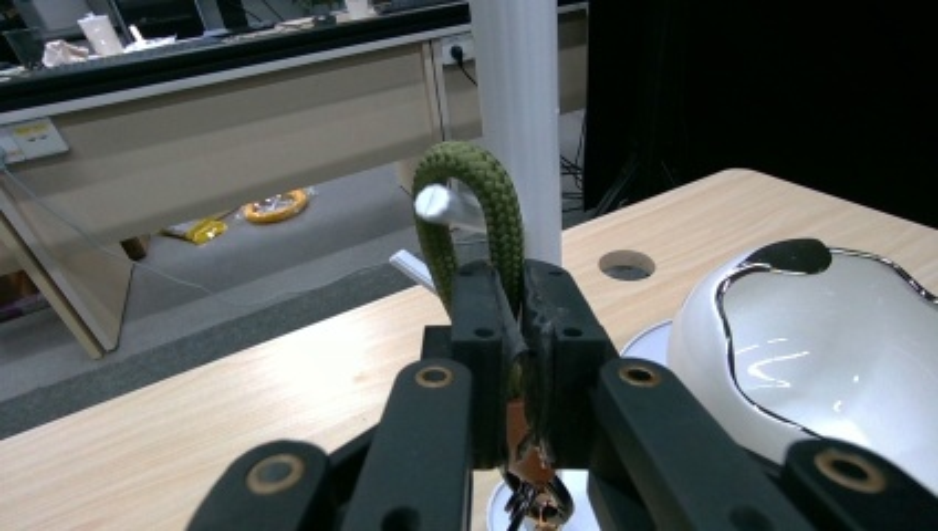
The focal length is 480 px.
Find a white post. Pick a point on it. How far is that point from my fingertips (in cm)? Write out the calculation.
Where the fingertips would meet: pixel (509, 297), depth ~ 11.4 cm
White post: pixel (512, 23), depth ~ 10.8 cm
Ahead = object depth - fingertip depth = 10.8 - 11.4 = -0.6 cm
Right of the fingertips ~ 0.0 cm
Down from the fingertips ~ -6.2 cm
Total distance = sqrt(ahead**2 + right**2 + down**2) = sqrt((-0.6)**2 + 0.0**2 + (-6.2)**2) = 6.2 cm
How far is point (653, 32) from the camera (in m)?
1.177
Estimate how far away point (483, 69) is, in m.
0.118
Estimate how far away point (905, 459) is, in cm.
22.5
